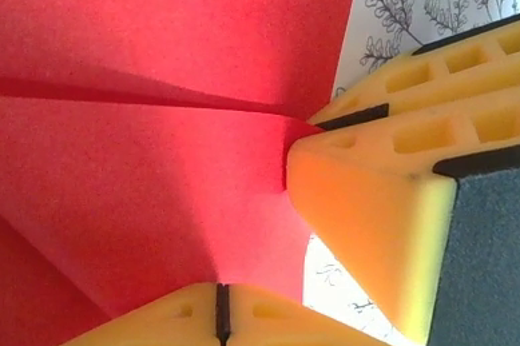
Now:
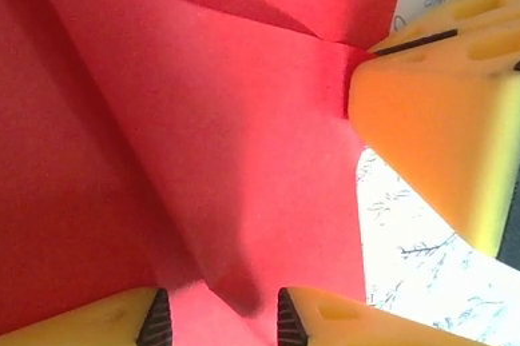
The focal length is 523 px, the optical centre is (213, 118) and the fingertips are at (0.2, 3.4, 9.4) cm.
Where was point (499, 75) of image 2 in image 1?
[418, 177]
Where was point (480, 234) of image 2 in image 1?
[409, 325]
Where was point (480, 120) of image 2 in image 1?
[400, 222]
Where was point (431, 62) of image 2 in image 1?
[359, 150]
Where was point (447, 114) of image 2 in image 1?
[372, 209]
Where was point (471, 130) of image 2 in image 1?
[393, 229]
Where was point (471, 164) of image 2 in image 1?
[397, 260]
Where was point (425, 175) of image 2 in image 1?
[359, 264]
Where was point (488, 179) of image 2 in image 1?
[413, 276]
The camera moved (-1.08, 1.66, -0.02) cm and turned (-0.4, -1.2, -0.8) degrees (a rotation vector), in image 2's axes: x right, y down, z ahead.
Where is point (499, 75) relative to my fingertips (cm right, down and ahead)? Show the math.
In image 1: (418, 177)
Lens distortion: small
Without the rotation = (418, 177) rotated by (0.4, 1.2, 0.8) degrees = (430, 177)
Shift in y = 177 - 75 = 102 px
Pixels from centre = 177 - 118 = 59 px
Depth = (focal length * move down - pixels from centre * move ahead) / shift = (523 * 1.66 - 59 * (-0.02)) / 102 = (868.18 - (-1.18)) / 102 = 869.36 / 102 = 8.5 cm
Right of the camera = (x - centre x) * depth / focal length = (499 - 213) * 8.5 / 523 = 4.6 cm
Down from the camera = (y - centre y) * depth / focal length = (75 - 118) * 8.5 / 523 = -0.7 cm
Offset = (right, down, depth) - fingertips = (4.6, -0.7, 8.5) - (0.2, 3.4, 9.4) = (4.4, -4.1, -0.9) cm
Between the fingers? no
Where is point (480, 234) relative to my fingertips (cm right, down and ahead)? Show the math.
In image 1: (409, 325)
Lens distortion: small
Without the rotation = (409, 325) rotated by (0.4, 1.2, 0.8) degrees = (418, 325)
Shift in y = 325 - 234 = 91 px
Pixels from centre = 325 - 118 = 207 px
Depth = (focal length * move down - pixels from centre * move ahead) / shift = (523 * 1.66 - 207 * (-0.02)) / 91 = (868.18 - (-4.14)) / 91 = 872.32 / 91 = 9.6 cm
Right of the camera = (x - centre x) * depth / focal length = (480 - 213) * 9.6 / 523 = 4.9 cm
Down from the camera = (y - centre y) * depth / focal length = (234 - 118) * 9.6 / 523 = 2.1 cm
Offset = (right, down, depth) - fingertips = (4.9, 2.1, 9.6) - (0.2, 3.4, 9.4) = (4.7, -1.3, 0.2) cm
Between the fingers? maybe
